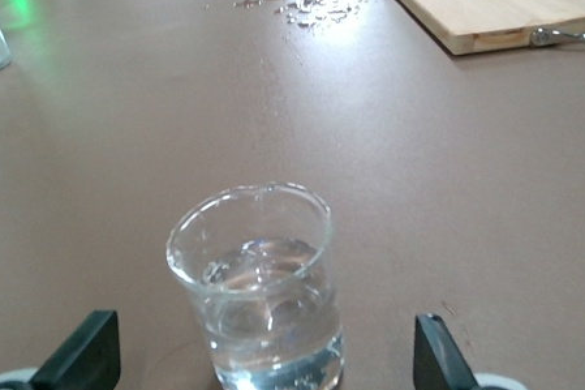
<question>Work out how the tool tip must move in its own frame to touch the cup seen at [250, 249]. I need it in millimetres.</question>
<answer>left by 8 mm, up by 17 mm and forward by 23 mm</answer>
